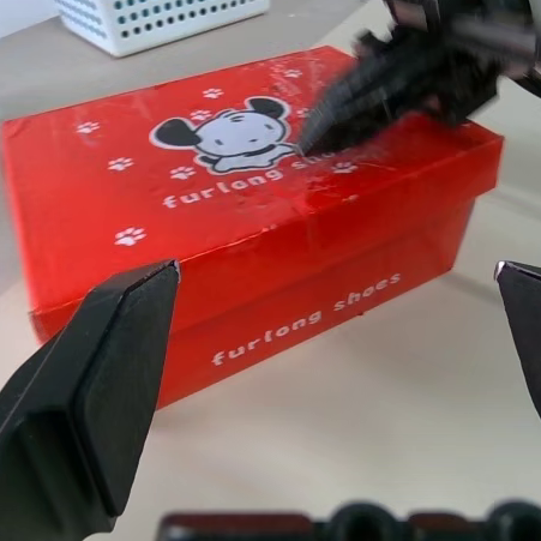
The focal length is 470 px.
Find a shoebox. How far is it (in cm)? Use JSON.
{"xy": [184, 169], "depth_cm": 20.7}
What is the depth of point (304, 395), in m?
0.205
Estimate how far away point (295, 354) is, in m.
0.222
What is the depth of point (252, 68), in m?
0.278
